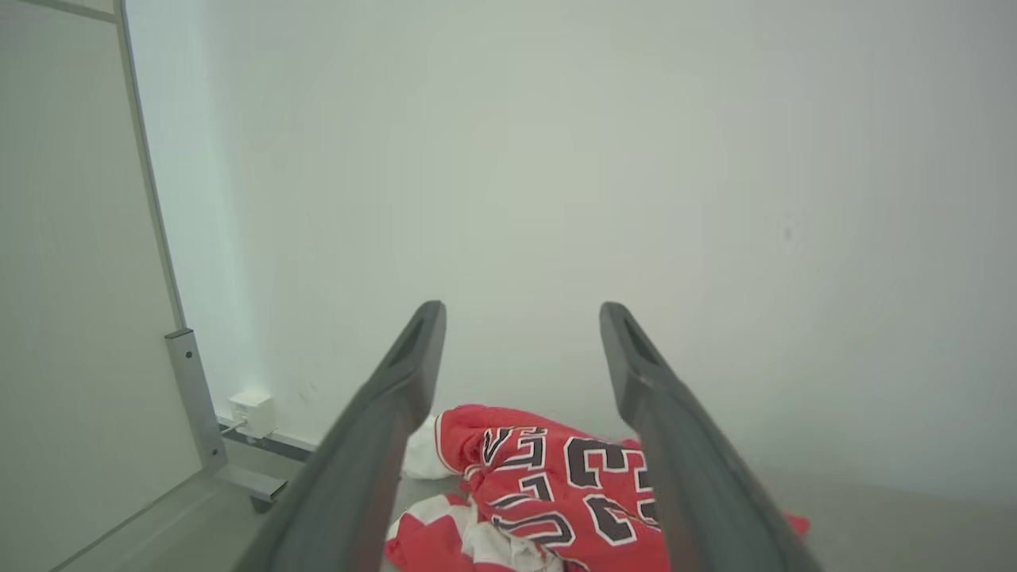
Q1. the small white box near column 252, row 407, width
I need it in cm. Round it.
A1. 10 centimeters

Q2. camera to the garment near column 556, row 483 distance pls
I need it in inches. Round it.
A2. 11 inches

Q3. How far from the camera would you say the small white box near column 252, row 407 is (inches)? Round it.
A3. 34 inches

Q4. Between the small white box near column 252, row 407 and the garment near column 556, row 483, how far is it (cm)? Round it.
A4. 85 centimeters

